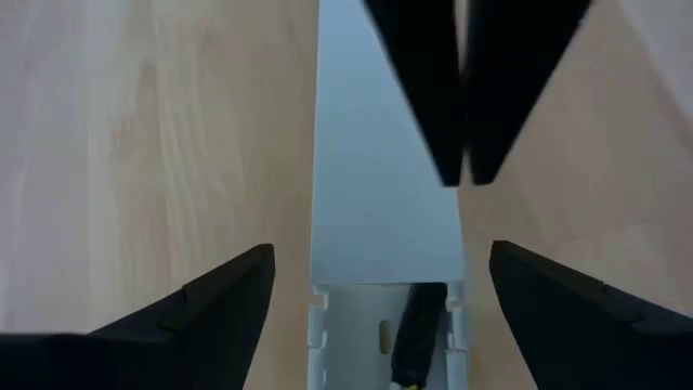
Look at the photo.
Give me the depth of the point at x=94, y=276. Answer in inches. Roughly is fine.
7 inches
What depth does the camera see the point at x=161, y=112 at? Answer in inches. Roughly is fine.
8 inches
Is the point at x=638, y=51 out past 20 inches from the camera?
no
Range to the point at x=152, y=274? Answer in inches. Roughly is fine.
7 inches
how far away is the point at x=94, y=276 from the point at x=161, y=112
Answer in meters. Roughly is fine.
0.09 meters
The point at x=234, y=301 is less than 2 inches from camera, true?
no
